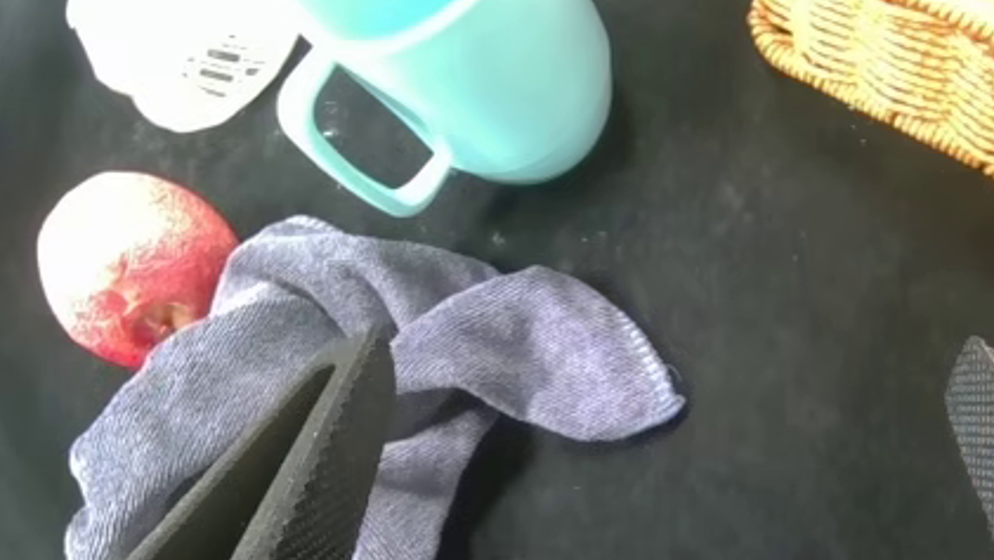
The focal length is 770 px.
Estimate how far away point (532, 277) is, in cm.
25.6
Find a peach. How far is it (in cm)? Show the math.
Pixel: (135, 268)
Opposite edges: (56, 316), (204, 201)
Span in the image = sqrt((204 - 56)**2 + (316 - 201)**2) = 187 px
Physical span ~ 6.6 cm
Distance = focal length * physical span / span in the image = 770 * 6.6 / 187 = 27.2 cm
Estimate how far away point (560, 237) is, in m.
0.280
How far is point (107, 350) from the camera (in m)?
0.282
